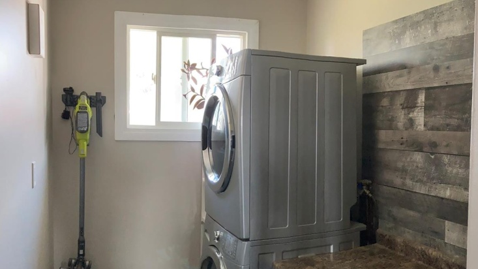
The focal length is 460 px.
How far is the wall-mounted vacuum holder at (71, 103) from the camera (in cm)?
285.0
